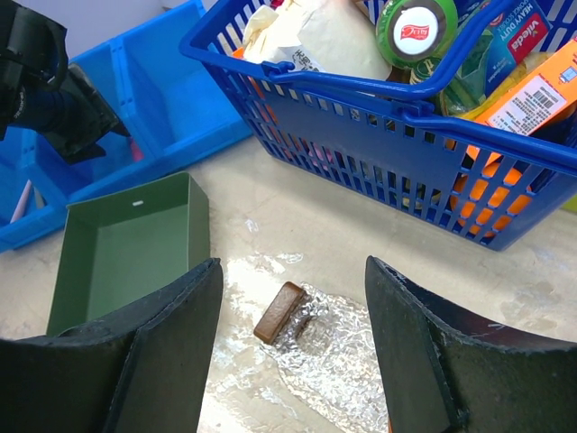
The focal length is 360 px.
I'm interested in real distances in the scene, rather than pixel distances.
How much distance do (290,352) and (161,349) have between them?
32.6 cm

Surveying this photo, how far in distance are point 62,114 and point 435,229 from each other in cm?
46.2

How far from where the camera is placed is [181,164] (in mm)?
523

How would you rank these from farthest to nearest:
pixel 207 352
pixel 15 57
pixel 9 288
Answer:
pixel 9 288 > pixel 15 57 > pixel 207 352

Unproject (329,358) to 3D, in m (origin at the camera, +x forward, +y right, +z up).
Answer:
(0.374, 0.036, -0.144)

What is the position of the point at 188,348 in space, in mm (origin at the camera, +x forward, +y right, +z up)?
(102, -31, -36)

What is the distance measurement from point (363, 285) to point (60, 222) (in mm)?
451

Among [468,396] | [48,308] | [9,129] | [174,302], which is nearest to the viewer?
[468,396]

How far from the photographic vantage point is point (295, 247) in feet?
1.459

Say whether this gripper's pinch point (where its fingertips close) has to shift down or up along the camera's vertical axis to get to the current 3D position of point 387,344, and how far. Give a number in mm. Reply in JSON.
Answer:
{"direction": "down", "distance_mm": 20}

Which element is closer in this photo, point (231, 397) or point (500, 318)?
point (500, 318)

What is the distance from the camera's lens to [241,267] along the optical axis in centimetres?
45.0

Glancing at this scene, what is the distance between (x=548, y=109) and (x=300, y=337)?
319 mm

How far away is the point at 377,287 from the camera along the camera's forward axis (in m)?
0.124

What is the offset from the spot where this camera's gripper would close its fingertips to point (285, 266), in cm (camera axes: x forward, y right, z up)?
(28.7, -1.1, -3.7)

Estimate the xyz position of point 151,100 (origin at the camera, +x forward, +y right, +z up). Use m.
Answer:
(0.561, -0.229, 0.193)

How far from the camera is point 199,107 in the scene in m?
0.604

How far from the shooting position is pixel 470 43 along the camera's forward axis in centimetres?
23.0

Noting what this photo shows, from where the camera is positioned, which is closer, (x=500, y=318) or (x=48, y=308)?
(x=500, y=318)

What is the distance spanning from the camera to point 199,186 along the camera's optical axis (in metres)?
0.527

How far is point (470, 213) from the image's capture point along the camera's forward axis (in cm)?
33.9

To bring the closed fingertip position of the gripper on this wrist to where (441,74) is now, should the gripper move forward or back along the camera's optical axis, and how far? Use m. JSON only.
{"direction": "forward", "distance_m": 0.074}

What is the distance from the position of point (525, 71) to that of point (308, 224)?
28.6cm

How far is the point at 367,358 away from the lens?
1.198 ft

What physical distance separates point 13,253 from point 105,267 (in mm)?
189

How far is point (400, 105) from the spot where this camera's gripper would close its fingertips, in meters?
0.151

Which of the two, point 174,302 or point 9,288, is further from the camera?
point 9,288
